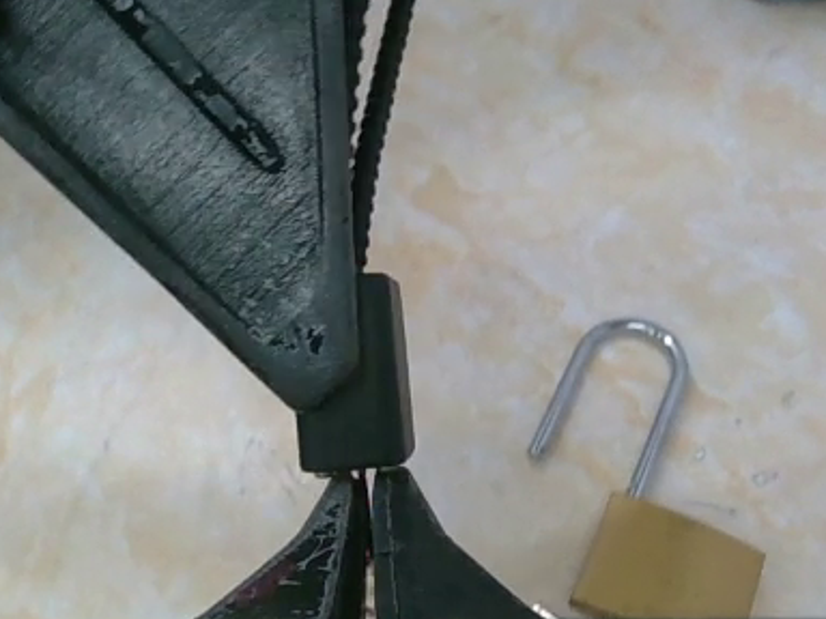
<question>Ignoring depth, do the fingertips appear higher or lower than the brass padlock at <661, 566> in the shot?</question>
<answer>higher</answer>
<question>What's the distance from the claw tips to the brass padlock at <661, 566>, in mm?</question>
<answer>174</answer>
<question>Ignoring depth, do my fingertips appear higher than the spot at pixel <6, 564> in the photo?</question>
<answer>yes</answer>
